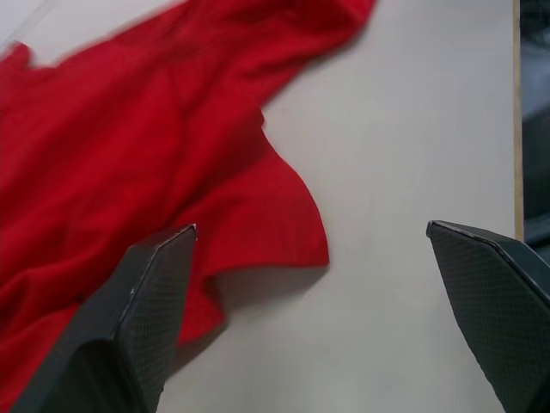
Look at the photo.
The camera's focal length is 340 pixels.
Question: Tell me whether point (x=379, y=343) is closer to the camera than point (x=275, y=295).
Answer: Yes

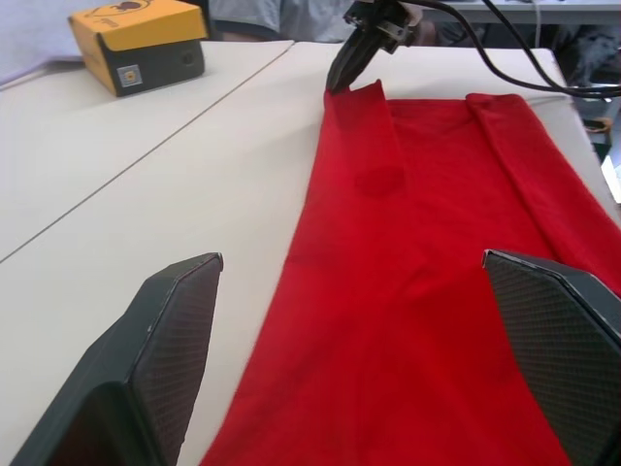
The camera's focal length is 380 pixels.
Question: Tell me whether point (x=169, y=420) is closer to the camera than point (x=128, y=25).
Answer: Yes

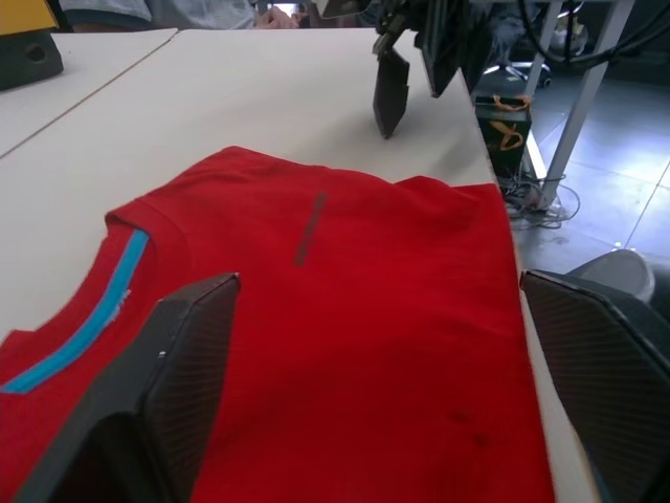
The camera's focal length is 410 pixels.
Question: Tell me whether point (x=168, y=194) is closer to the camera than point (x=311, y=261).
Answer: No

